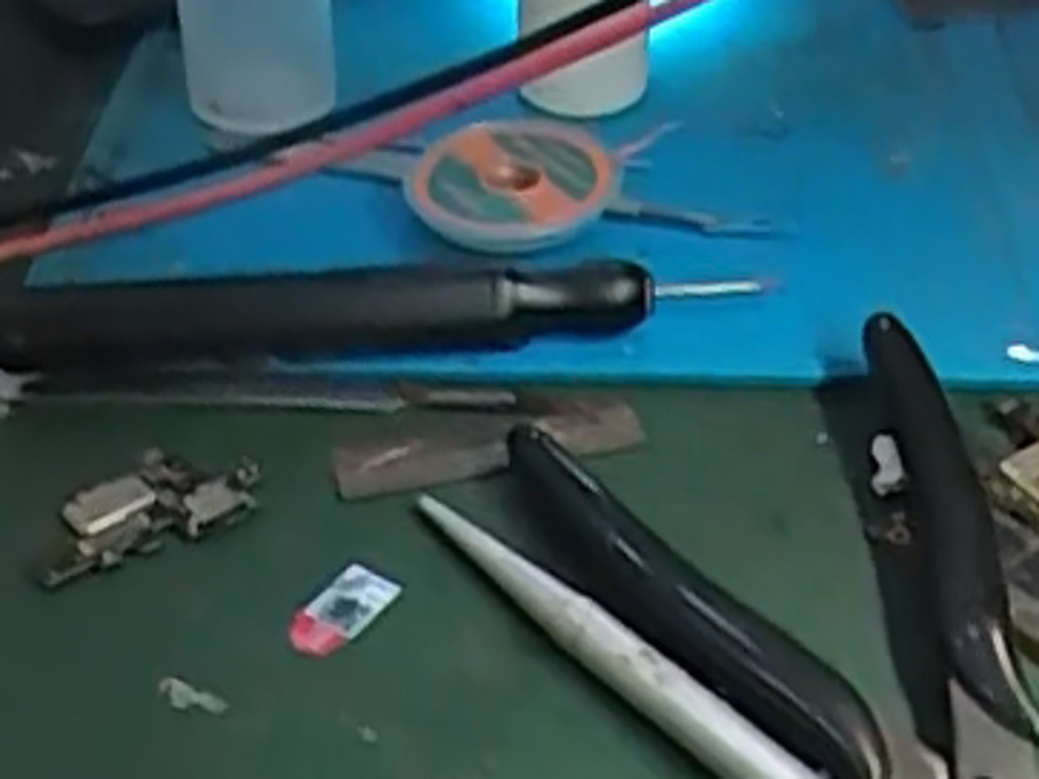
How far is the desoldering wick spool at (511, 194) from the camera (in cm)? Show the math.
Endpoints: (402, 186), (620, 186)
True span: about 4.5 cm
Span in pixels = 620 - 402 = 218 px
Focal length: about 1620 px
Depth = focal length * true span / span in pixels = 1620 * 4.5 / 218 = 33.4 cm
